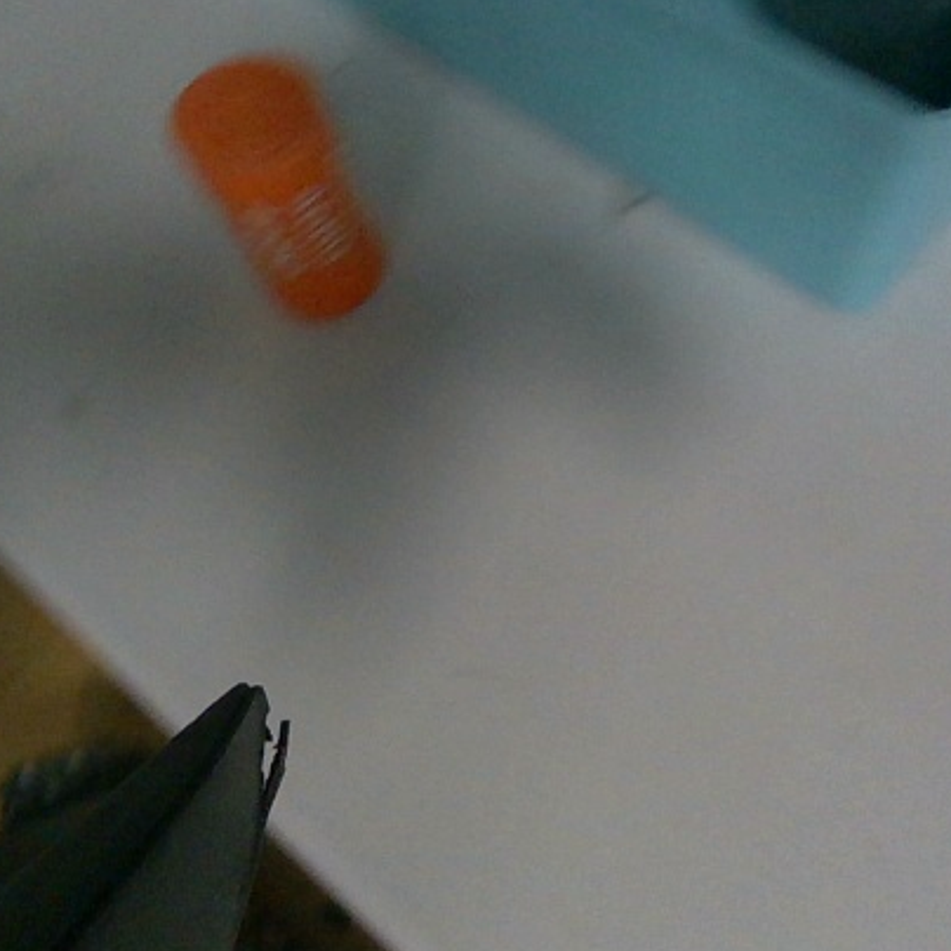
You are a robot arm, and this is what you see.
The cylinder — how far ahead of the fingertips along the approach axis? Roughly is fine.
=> 8 inches
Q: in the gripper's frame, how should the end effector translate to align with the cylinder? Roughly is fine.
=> Left: 3 inches, up: 0 inches
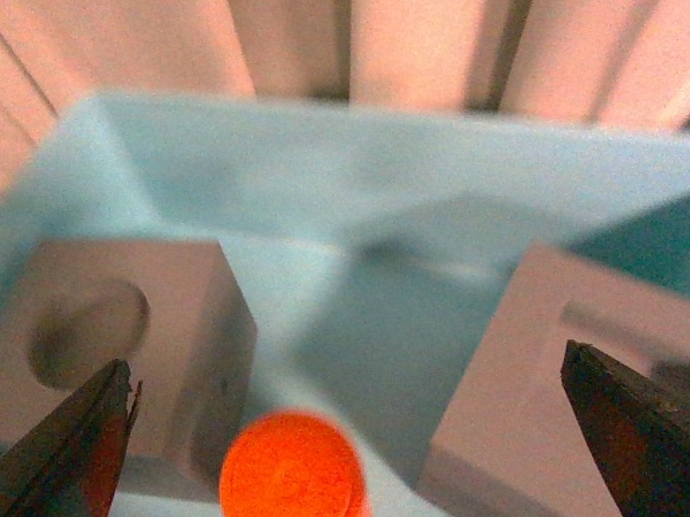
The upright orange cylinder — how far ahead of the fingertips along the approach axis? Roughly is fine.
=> 1 inch
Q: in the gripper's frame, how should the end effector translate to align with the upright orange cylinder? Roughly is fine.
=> Left: 0 inches, down: 3 inches
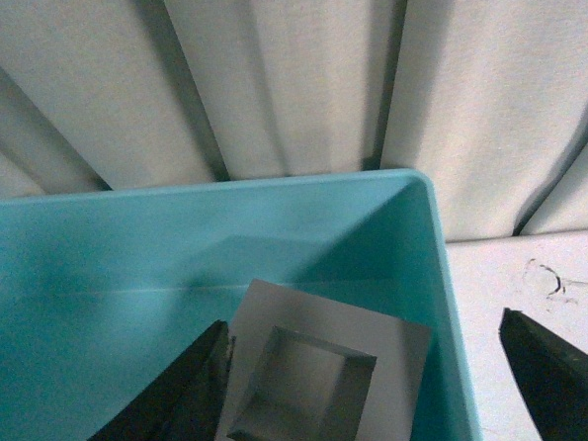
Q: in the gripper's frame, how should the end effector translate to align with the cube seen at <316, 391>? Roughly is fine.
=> Left: 0 inches, down: 3 inches
